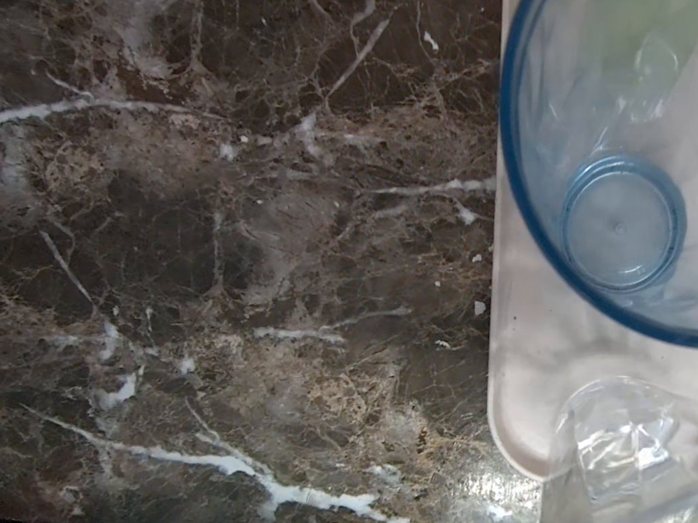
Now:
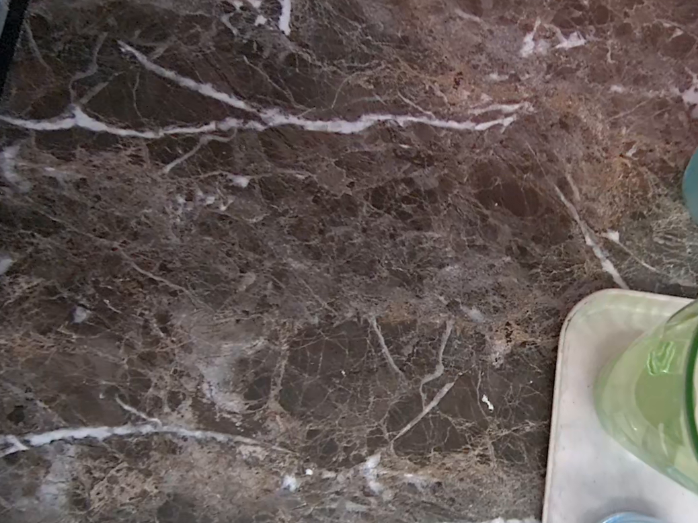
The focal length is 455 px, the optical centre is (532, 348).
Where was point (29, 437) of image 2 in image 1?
out of view
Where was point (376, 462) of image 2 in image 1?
[312, 123]
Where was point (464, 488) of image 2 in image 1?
[413, 147]
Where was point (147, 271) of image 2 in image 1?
out of view
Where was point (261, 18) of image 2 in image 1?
out of view
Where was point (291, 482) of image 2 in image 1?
[228, 151]
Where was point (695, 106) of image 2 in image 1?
out of view
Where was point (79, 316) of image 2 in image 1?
out of view
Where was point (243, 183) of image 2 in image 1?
out of view
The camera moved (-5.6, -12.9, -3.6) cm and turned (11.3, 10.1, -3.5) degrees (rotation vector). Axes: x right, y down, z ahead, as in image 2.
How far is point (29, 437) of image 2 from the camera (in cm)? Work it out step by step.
Same point in image 1: out of view, so can't triangulate
Estimated depth ≈ 23.5 cm
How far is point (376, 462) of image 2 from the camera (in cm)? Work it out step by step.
Same point in image 1: (312, 123)
Lens distortion: small, but non-square pixels can throw off triangulation
Estimated depth ≈ 25.8 cm
